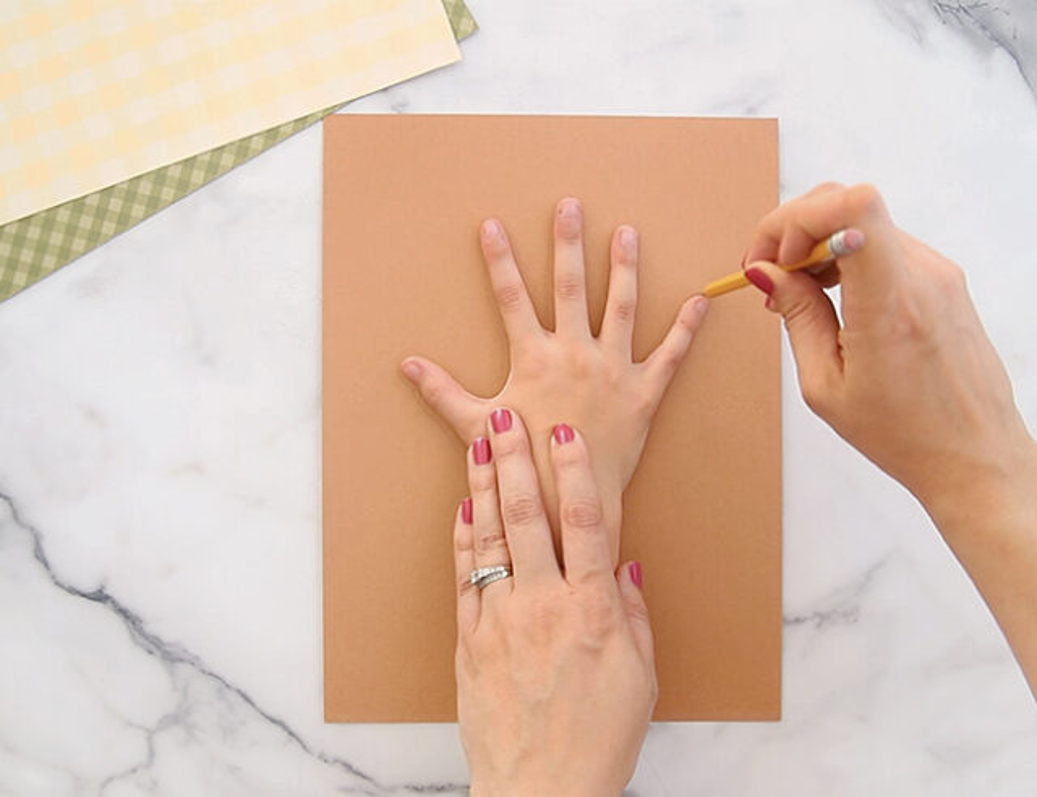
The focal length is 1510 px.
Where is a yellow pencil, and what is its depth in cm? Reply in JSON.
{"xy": [814, 258], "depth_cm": 60.3}
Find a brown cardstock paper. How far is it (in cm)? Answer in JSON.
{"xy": [459, 324], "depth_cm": 71.8}
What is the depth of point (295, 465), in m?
0.726
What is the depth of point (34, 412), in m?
0.730
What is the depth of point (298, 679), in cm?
72.8
